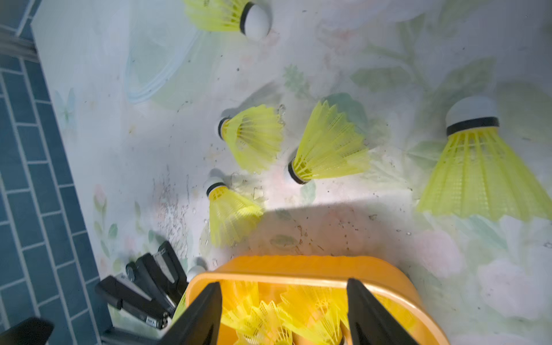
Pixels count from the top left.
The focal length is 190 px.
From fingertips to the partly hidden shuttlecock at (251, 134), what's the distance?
Close to 15.2 centimeters.
